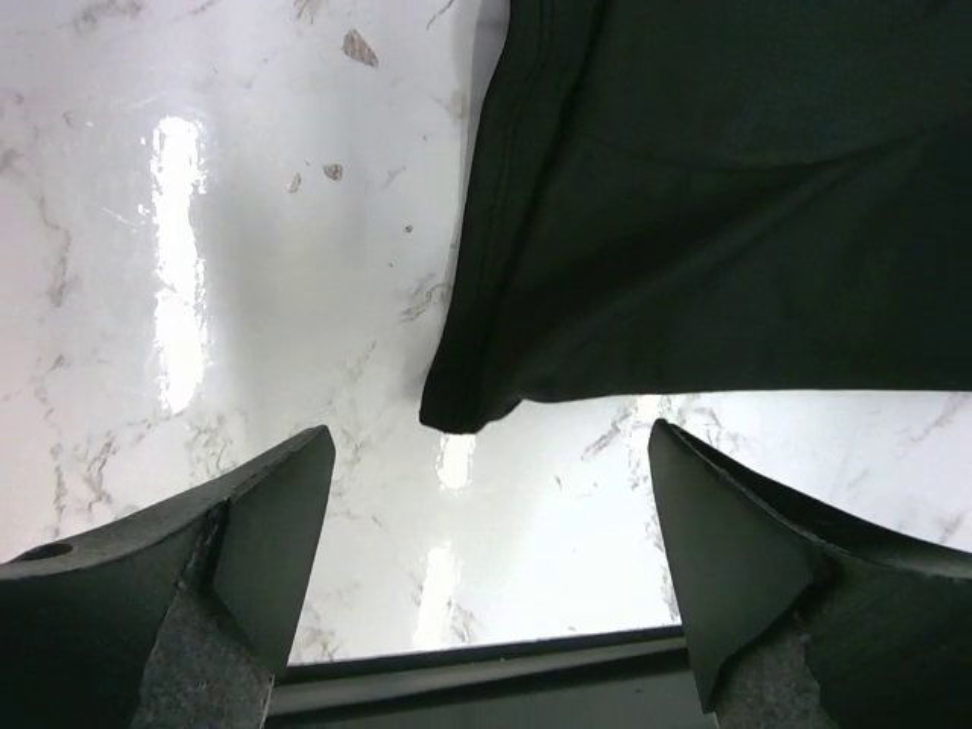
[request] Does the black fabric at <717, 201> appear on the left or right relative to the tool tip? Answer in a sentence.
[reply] For alignment with the black fabric at <717, 201>, the direction of travel is right.
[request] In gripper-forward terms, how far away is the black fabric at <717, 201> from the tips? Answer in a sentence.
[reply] The forward distance from the fingertips along the gripper's axis to the black fabric at <717, 201> is 9.5 cm.
